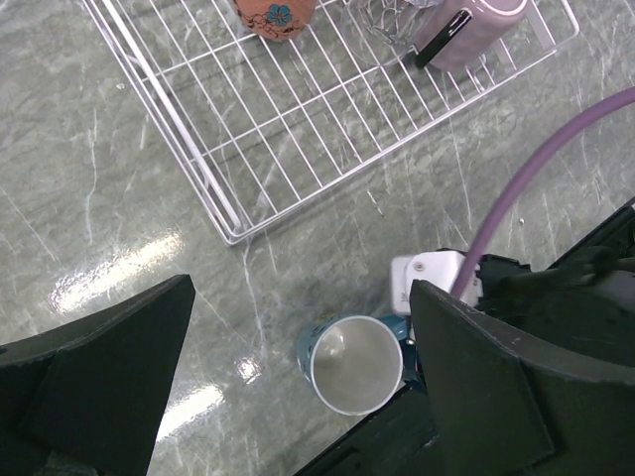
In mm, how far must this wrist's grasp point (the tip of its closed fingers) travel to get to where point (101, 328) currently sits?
74

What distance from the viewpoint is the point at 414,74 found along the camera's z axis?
48.6cm

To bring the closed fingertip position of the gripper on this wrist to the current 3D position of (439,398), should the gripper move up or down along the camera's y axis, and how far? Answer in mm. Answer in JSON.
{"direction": "down", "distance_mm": 29}

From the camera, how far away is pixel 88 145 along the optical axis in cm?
37.3

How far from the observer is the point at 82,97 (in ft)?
1.234

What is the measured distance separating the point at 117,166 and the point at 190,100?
10.0 cm

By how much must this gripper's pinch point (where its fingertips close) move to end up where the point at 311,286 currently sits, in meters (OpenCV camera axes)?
(0.000, 0.032, 0.273)

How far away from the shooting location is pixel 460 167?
49.3 centimetres

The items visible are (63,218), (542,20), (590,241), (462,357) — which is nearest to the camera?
(462,357)

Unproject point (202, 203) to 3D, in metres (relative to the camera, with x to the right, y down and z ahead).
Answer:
(-0.116, -0.038, 0.399)

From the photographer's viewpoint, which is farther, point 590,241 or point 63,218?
point 590,241

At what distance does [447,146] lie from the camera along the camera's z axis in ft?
1.609

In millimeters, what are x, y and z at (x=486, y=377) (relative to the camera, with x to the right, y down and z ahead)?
(37, 29, 83)

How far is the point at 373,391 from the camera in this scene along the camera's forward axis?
33.5 cm

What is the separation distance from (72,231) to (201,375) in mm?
184

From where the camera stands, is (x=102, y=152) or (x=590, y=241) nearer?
(x=102, y=152)

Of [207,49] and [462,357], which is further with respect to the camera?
[207,49]

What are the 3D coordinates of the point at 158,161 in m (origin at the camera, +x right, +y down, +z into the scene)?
(-0.159, -0.080, 0.390)

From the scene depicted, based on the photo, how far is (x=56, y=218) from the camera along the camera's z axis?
0.359 meters

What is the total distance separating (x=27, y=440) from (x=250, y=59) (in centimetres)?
43.1

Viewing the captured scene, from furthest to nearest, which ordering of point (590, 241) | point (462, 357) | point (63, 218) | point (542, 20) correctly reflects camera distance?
1. point (590, 241)
2. point (542, 20)
3. point (63, 218)
4. point (462, 357)

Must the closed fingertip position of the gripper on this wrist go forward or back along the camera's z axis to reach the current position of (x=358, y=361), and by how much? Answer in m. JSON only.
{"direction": "forward", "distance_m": 0.231}

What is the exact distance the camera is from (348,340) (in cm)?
40.8

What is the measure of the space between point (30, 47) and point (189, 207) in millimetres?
211

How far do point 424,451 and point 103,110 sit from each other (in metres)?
0.499

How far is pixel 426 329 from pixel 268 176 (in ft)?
1.056

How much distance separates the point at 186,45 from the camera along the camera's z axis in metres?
0.409
